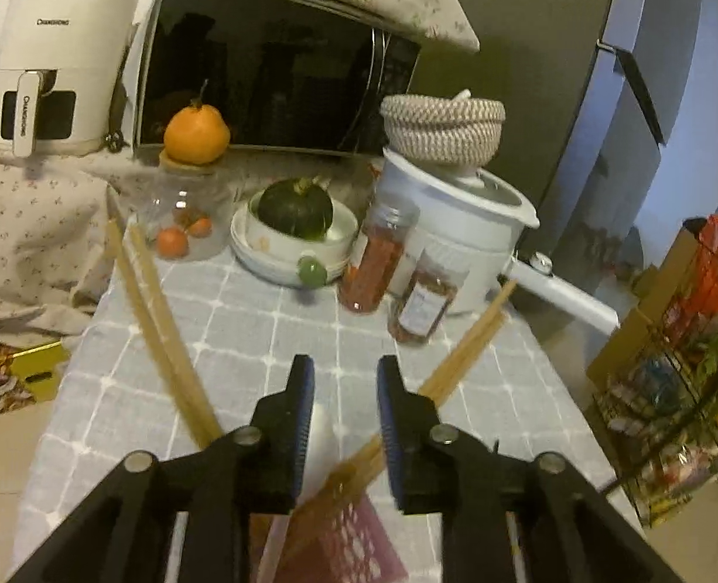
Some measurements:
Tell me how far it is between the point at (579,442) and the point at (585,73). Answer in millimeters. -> approximately 596 millimeters
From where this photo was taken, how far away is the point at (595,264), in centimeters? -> approximately 93.3 centimeters
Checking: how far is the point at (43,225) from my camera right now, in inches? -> approximately 13.8 inches
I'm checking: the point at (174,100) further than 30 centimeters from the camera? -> yep
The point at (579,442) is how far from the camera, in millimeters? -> approximately 361 millimeters
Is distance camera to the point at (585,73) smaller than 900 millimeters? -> yep
